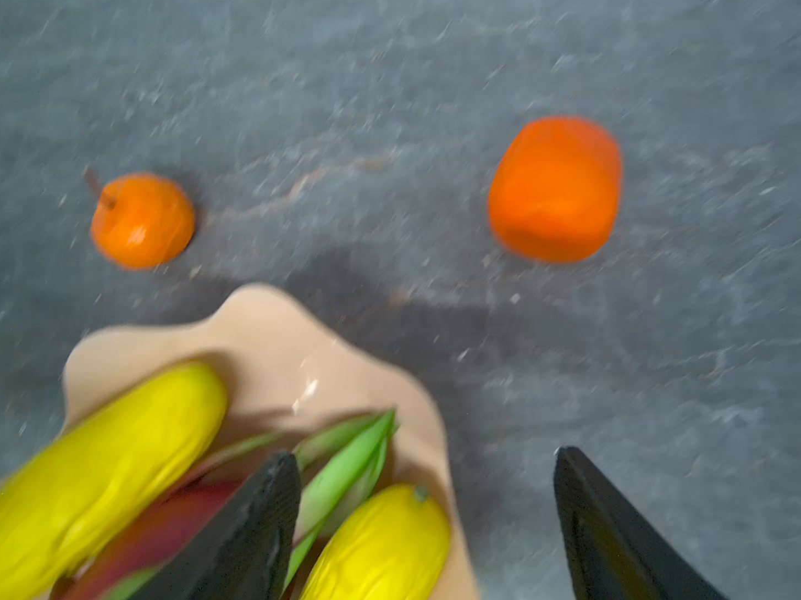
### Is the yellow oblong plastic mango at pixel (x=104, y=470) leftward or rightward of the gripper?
left

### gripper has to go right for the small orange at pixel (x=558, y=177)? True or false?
true

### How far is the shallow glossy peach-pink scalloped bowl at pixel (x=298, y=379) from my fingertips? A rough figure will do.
6 inches

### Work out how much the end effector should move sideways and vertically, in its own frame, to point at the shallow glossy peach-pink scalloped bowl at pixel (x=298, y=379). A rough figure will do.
3 inches left, 3 inches down

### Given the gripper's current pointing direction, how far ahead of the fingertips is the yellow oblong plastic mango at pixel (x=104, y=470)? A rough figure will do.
2 inches

